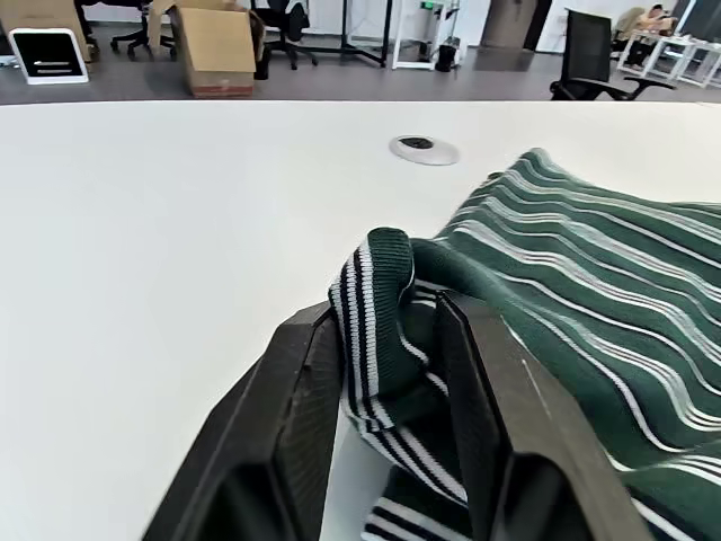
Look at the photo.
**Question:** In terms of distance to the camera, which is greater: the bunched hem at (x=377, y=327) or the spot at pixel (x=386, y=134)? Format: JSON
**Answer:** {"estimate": "spot at pixel (x=386, y=134)"}

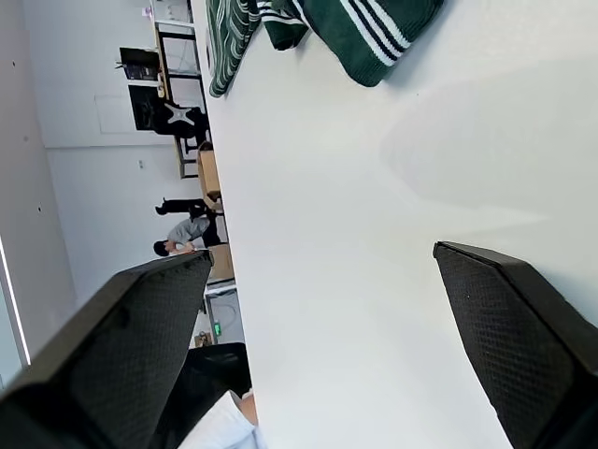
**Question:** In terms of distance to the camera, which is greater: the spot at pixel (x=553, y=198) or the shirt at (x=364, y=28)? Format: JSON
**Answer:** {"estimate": "shirt at (x=364, y=28)"}

